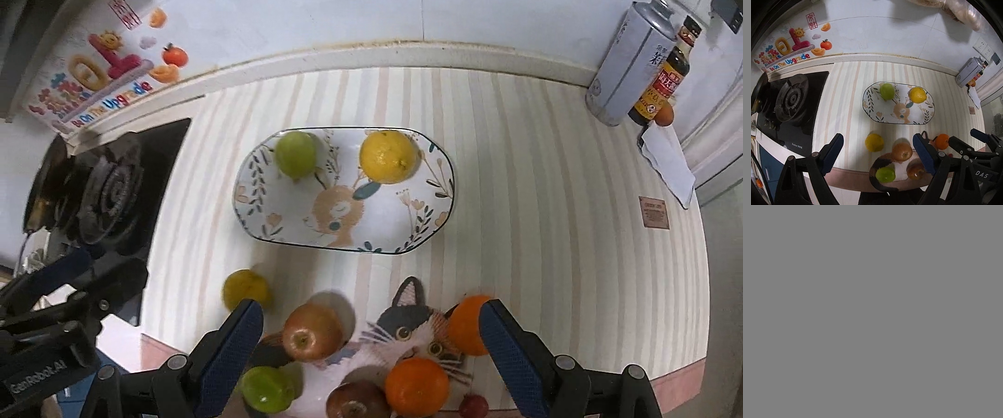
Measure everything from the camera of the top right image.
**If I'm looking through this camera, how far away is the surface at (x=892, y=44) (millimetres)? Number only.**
353

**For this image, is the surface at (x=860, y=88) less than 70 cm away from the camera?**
Yes.

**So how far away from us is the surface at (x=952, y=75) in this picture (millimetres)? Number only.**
452

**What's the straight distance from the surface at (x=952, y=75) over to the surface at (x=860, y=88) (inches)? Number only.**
22.1

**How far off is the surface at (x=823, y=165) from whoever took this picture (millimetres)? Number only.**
62

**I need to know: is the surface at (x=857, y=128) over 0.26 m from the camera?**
Yes.

